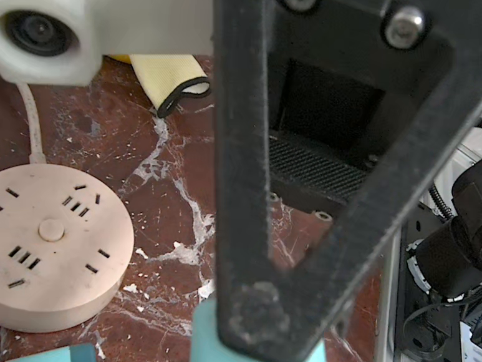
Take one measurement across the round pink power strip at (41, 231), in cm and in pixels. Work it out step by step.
True size ≈ 10.4 cm
Edge pixels: (36, 164), (50, 331)
Apparent size = √((50 − 36)² + (331 − 164)²) = 168 px
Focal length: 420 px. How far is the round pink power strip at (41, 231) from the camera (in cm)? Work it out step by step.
Depth = focal length × true size / apparent size = 420 × 10.4 / 168 = 26.0 cm
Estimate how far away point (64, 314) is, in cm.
24.2
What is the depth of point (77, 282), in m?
0.25
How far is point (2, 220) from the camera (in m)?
0.25
